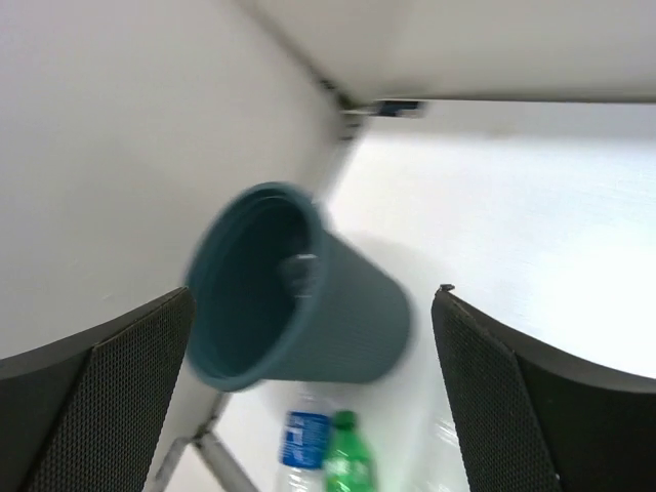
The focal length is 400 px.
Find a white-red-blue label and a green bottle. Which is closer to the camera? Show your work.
White-red-blue label: pixel (305, 429), depth ≈ 54.3 cm
Green bottle: pixel (350, 463), depth ≈ 49.4 cm
Compare the depths: 49.4 < 54.3
Closer to the camera: green bottle
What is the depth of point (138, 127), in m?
0.59
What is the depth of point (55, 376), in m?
0.08
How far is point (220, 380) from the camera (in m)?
0.39
